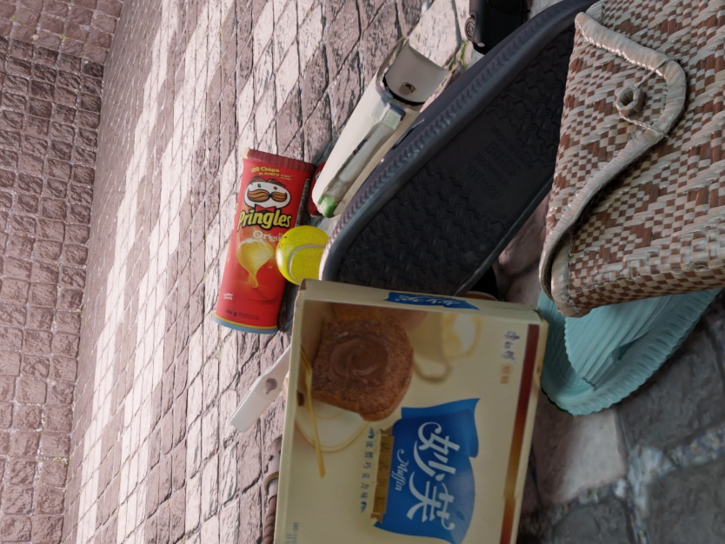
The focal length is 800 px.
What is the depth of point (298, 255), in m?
0.838
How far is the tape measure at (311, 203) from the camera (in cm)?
91.7
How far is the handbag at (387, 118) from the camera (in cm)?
69.0
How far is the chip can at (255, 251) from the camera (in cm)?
97.8
